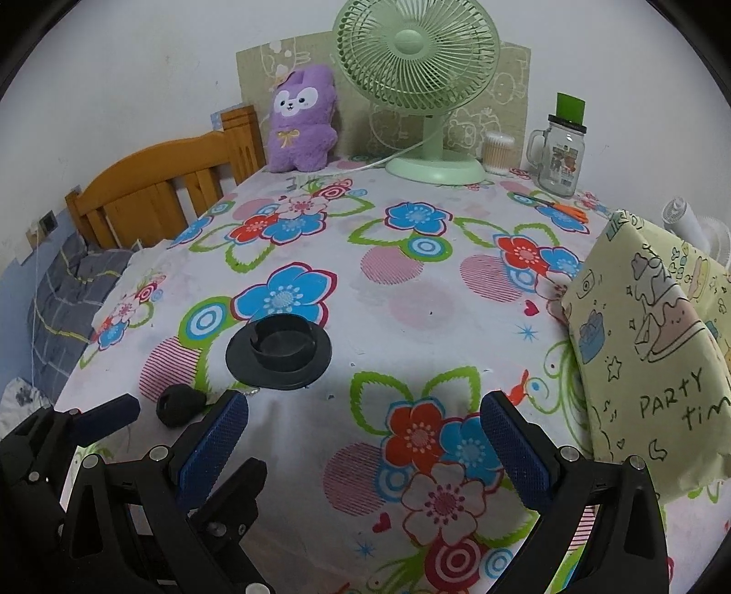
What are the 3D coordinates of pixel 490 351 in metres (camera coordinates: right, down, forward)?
(0.083, 0.025, 0.168)

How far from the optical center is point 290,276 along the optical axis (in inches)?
9.27

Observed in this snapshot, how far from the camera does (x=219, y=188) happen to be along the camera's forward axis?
23.41 inches

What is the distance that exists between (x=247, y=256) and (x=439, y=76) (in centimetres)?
31.2

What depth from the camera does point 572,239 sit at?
0.883 ft

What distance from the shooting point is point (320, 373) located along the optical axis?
0.543ft

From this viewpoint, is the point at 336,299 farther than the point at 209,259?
No

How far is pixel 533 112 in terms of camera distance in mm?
381

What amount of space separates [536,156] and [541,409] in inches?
21.80

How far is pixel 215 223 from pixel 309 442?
0.32 meters

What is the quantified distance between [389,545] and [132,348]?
0.800 feet

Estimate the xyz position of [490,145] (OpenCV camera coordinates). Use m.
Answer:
(0.229, -0.301, 0.403)

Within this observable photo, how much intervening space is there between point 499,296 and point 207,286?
10.04 inches

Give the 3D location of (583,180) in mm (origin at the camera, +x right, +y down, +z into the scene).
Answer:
(497, -298, 438)

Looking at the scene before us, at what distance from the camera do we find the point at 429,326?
0.612ft

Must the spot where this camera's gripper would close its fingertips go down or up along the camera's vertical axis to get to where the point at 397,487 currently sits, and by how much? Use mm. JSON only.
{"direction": "down", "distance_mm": 48}

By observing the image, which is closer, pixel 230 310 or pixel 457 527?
pixel 457 527

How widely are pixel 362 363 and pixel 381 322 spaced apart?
0.117 ft

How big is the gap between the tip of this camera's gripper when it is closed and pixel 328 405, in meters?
0.03

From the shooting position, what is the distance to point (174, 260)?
278mm

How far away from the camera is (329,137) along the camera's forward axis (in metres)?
0.42

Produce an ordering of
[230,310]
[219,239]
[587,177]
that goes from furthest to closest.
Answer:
[587,177] → [219,239] → [230,310]

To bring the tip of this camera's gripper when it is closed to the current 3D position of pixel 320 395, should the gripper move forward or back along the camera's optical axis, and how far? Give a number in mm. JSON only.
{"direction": "forward", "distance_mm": 27}

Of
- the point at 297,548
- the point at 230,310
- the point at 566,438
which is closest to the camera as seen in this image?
the point at 297,548

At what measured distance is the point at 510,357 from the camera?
16.4 cm

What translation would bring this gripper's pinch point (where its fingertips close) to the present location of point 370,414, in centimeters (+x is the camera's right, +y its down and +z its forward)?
(0.3, 1.8, 1.7)
